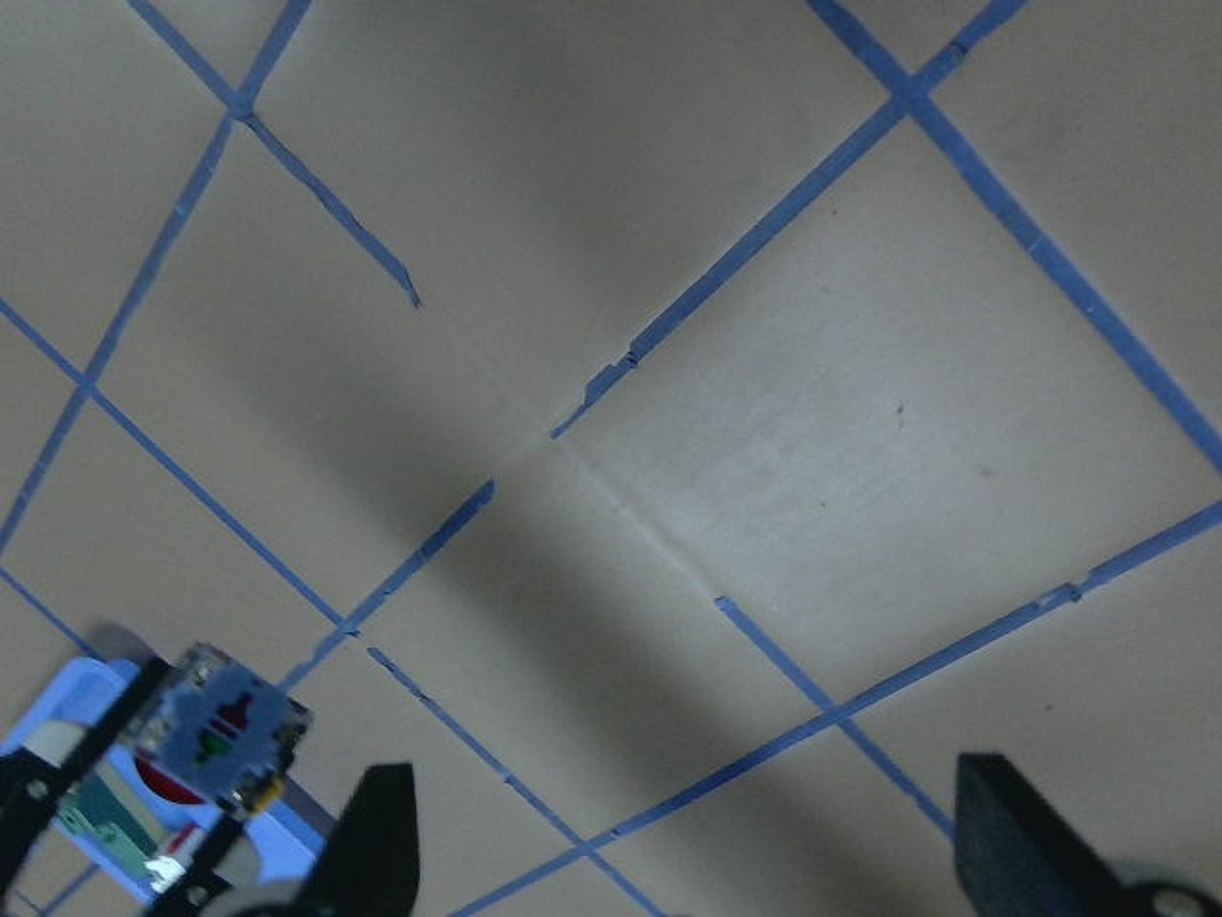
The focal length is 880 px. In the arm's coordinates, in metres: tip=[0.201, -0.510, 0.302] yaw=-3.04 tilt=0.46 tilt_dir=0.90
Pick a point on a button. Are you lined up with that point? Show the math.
Button: pixel (220, 734)
Where the gripper would land: (848, 330)
Gap right in the picture ≈ -0.132 m
Gap up in the picture ≈ -0.043 m
Picture right, in the arm's axes = (cos(yaw), sin(yaw)) = (cos(-3.04), sin(-3.04)) = (-0.995, -0.101)
Picture up, in the arm's axes = (-sin(yaw), cos(yaw)) = (0.101, -0.995)
Move = gap right × picture right + gap up × picture up = -0.132 × (-0.995, -0.101) + (-0.043) × (0.101, -0.995) = (0.127, 0.056) m
Target = tip + move = (0.201, -0.510) + (0.127, 0.056) = (0.328, -0.454) m
Length of the move = √(0.127² + 0.056²) = 0.139 m
Lined up (within 0.02 m)? 0.139 ≥ 0.02, so no
